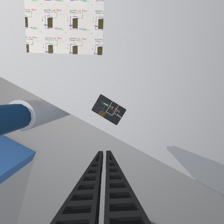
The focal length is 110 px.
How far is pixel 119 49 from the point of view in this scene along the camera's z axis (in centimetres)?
29.6

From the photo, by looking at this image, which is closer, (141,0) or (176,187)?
(141,0)

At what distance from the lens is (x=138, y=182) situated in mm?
1311

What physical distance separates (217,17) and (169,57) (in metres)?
0.14

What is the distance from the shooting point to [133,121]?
1.046ft

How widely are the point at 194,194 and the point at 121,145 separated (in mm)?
1039

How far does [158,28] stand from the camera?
28.5cm

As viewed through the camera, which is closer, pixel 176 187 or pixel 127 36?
pixel 127 36

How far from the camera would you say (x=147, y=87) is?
305mm

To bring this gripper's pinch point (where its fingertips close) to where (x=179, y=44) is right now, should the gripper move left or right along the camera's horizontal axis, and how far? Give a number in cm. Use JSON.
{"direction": "right", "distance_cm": 18.5}

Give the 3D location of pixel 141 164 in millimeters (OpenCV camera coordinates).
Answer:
(344, 602, 1279)

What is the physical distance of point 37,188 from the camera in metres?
1.38

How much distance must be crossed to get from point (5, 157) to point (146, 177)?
4.883 ft

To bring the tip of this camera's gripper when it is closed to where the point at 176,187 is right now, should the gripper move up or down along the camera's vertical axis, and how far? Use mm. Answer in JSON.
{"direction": "down", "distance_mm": 829}

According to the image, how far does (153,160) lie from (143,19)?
4.326 feet

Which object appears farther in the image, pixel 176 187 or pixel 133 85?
pixel 176 187

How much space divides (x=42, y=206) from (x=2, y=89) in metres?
1.50

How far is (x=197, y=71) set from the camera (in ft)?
0.96

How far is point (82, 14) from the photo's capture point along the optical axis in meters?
0.29

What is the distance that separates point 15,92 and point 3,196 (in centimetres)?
134.6

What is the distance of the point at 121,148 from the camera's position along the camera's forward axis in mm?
1266

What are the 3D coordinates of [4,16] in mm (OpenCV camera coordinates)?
(-288, -257, 298)

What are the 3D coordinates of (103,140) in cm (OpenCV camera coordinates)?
(-9.8, 32.1, 126.3)

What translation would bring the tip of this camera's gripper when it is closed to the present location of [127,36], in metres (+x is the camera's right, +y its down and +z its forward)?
(0.050, -0.252, 0.148)

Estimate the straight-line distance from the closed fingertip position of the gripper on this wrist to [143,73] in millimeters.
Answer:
242
